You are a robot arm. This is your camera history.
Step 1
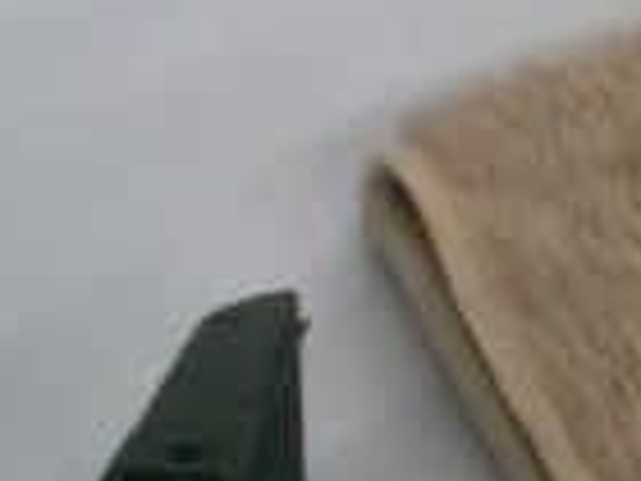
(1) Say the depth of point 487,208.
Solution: 0.158 metres
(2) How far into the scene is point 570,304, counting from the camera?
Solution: 0.149 metres
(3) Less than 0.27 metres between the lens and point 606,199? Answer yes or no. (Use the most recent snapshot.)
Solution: Yes
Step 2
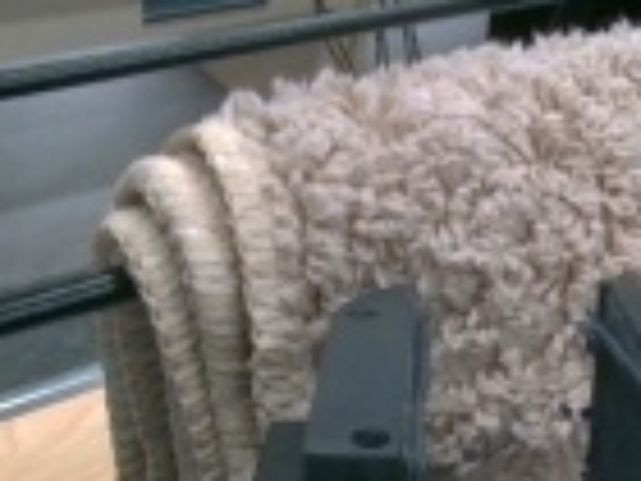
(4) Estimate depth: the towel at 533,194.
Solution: 0.128 metres
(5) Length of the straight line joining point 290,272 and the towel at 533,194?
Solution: 0.036 metres
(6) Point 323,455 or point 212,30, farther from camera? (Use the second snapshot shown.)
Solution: Point 212,30
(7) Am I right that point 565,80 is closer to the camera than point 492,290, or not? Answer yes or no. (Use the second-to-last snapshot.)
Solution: No
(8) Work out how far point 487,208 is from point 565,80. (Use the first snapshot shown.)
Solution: 0.034 metres
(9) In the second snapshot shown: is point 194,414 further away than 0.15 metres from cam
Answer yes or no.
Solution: No
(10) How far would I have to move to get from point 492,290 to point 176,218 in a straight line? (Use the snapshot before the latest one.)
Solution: 0.050 metres
